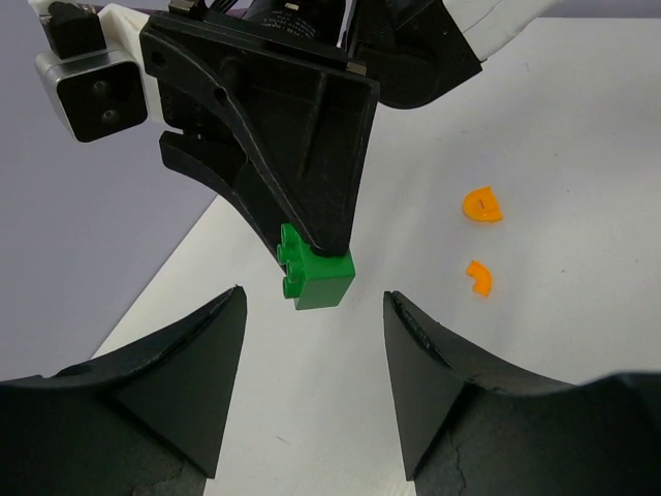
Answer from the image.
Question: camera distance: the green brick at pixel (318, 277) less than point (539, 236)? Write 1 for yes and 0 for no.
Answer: 1

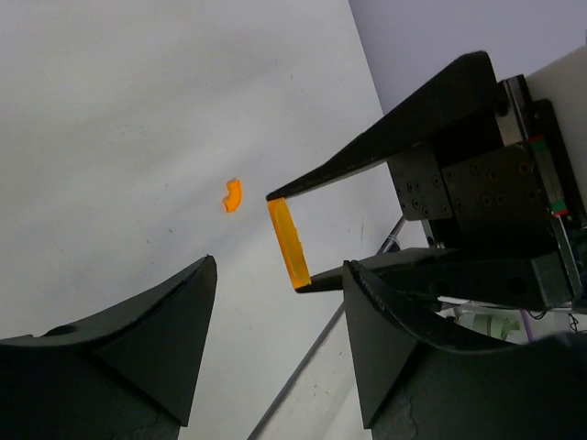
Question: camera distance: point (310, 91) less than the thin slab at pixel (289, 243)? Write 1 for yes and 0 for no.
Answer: 0

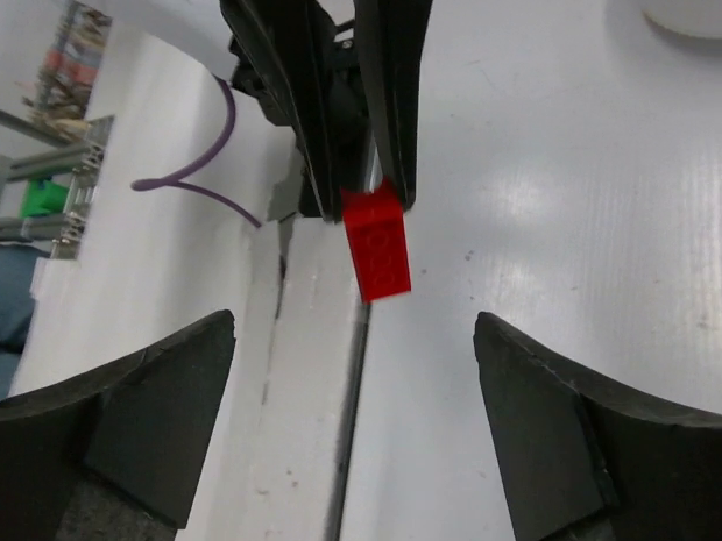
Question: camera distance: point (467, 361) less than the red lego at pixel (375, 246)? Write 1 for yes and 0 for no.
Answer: 0

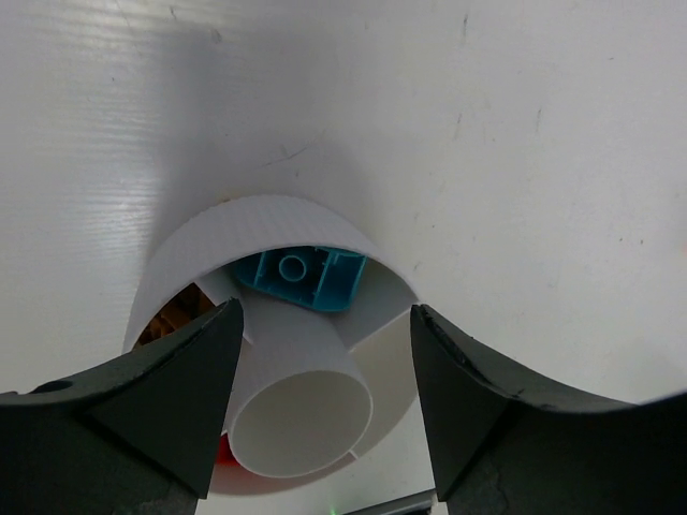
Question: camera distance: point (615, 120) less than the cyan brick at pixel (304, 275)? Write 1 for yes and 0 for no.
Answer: 0

